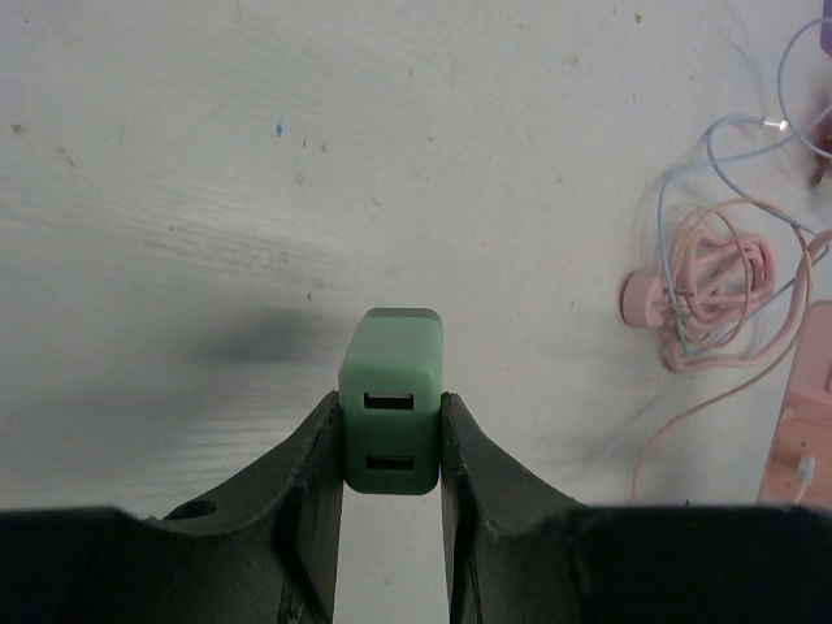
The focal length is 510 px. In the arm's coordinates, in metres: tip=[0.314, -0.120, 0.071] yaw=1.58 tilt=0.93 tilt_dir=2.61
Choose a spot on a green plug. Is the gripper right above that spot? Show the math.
Green plug: pixel (391, 369)
Where the gripper would land: (307, 365)
Gap right in the picture ~ -0.016 m (measured parallel to the ground, though from here the point appears right of the landing spot)
Gap up in the picture ~ 0.014 m
Picture right, in the arm's axes = (cos(yaw), sin(yaw)) = (cos(1.58), sin(1.58)) = (-0.009, 1.000)
Picture up, in the arm's axes = (-sin(yaw), cos(yaw)) = (-1.000, -0.009)
Move = gap right * picture right + gap up * picture up = -0.016 * (-0.009, 1.000) + 0.014 * (-1.000, -0.009) = (-0.014, -0.016) m
New position = tip + move = (0.314, -0.120) + (-0.014, -0.016) = (0.300, -0.136) m
Distance to move = sqrt((-0.014)**2 + (-0.016)**2) = 0.021 m
Lined up (within 0.02 m)? 0.021 >= 0.02, so no
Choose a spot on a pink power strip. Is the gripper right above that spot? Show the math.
Pink power strip: pixel (804, 425)
Where the gripper would land: (307, 365)
Gap right in the picture ~ 0.210 m
Gap up in the picture ~ -0.035 m
Picture right, in the arm's axes = (cos(yaw), sin(yaw)) = (cos(1.58), sin(1.58)) = (-0.009, 1.000)
Picture up, in the arm's axes = (-sin(yaw), cos(yaw)) = (-1.000, -0.009)
Move = gap right * picture right + gap up * picture up = 0.210 * (-0.009, 1.000) + (-0.035) * (-1.000, -0.009) = (0.033, 0.210) m
New position = tip + move = (0.314, -0.120) + (0.033, 0.210) = (0.347, 0.090) m
Distance to move = sqrt(0.033**2 + 0.210**2) = 0.213 m
Lined up (within 0.02 m)? 0.213 >= 0.02, so no
